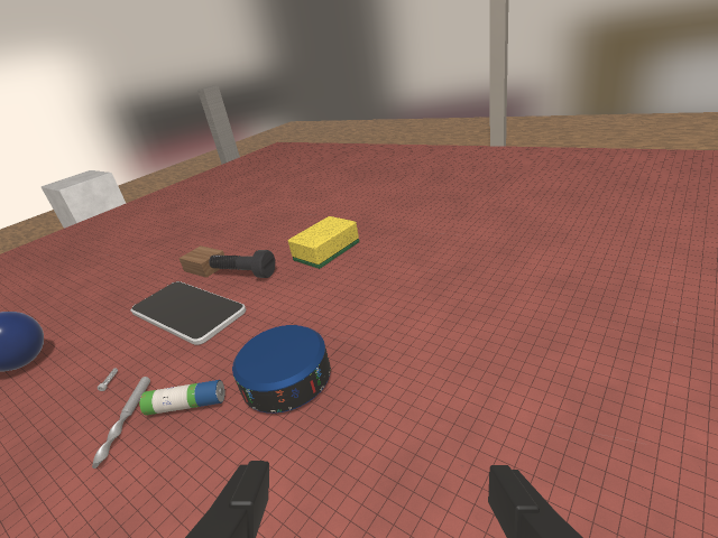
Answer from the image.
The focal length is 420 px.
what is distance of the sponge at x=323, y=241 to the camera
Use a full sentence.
From the lens, the sponge at x=323, y=241 is about 56.4 cm away.
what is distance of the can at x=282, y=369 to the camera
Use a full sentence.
From the lens, the can at x=282, y=369 is about 35.6 cm away.
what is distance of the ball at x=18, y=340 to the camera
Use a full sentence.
From the lens, the ball at x=18, y=340 is about 45.3 cm away.
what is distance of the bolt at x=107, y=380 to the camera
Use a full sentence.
From the lens, the bolt at x=107, y=380 is about 42.7 cm away.
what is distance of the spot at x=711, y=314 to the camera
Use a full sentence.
From the lens, the spot at x=711, y=314 is about 38.1 cm away.
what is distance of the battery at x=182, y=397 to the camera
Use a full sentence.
From the lens, the battery at x=182, y=397 is about 37.1 cm away.
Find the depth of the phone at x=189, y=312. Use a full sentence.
The phone at x=189, y=312 is at a depth of 51.2 cm.
